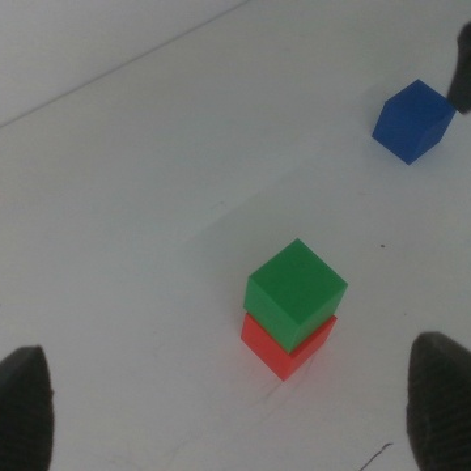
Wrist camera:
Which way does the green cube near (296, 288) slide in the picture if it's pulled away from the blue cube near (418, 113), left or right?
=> left
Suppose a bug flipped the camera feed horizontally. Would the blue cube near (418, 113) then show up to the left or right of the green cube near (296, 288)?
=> left
